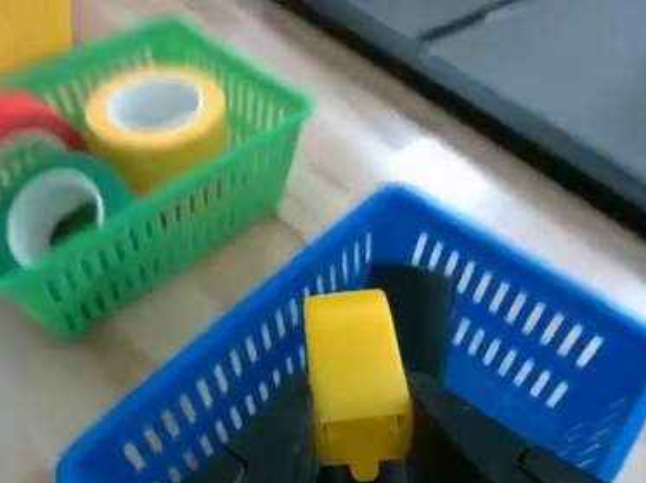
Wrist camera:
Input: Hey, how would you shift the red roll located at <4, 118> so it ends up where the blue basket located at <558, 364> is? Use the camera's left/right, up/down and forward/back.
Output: 20.9 cm to the right / 9.6 cm down / 3.0 cm back
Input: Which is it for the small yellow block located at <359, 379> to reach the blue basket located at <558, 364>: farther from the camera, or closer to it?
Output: Farther
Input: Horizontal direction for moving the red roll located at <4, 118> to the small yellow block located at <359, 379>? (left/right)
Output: Right
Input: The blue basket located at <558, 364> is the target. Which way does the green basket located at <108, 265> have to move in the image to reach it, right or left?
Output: Right
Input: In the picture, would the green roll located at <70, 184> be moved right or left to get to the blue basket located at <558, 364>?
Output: Right
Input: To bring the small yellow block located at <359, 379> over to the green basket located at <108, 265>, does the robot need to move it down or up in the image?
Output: Up
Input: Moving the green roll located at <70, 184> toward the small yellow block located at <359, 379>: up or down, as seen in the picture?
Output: Down
